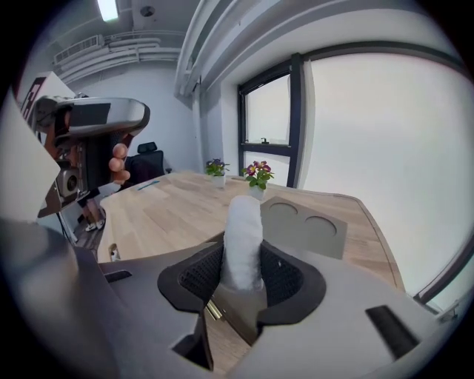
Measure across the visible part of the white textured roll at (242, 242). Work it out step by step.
Physical size: about 3.4 cm
Endpoints: (224, 242), (261, 242)
Apparent size = 261 - 224 = 37 px
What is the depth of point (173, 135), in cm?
182.4
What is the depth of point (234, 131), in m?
1.456
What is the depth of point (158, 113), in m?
1.541
